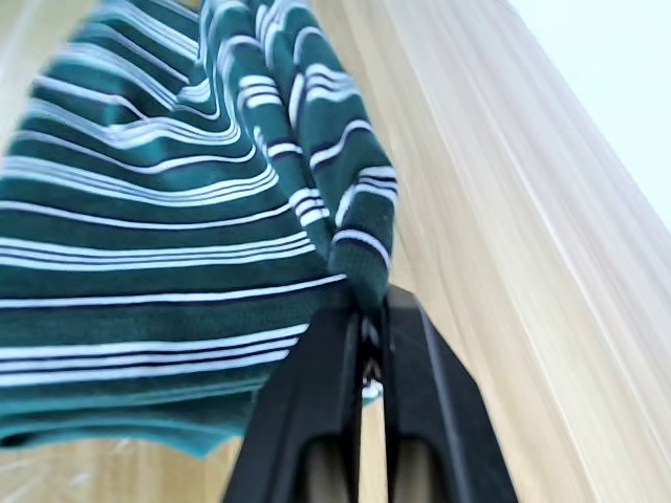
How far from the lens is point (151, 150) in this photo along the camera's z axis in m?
0.179

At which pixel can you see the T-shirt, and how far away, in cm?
(158, 242), 15.8 cm

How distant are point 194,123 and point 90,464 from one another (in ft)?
0.596

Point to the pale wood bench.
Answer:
(503, 210)

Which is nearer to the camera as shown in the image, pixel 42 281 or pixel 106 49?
pixel 42 281

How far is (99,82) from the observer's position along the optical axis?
0.180 metres

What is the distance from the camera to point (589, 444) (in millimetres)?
245

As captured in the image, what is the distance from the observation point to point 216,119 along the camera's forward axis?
194 mm

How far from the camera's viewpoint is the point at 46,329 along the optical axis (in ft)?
0.434

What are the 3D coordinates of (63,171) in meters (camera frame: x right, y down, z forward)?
(-0.138, -0.049, 0.157)

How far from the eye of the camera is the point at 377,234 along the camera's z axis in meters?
0.082

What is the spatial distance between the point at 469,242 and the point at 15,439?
1.024ft

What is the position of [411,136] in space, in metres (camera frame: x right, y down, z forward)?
(0.071, -0.134, 0.322)

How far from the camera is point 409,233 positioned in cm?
25.3

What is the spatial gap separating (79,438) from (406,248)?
0.212 metres

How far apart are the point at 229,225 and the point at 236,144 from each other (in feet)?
0.179

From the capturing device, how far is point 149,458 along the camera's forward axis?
0.440ft

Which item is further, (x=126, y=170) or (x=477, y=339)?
(x=477, y=339)
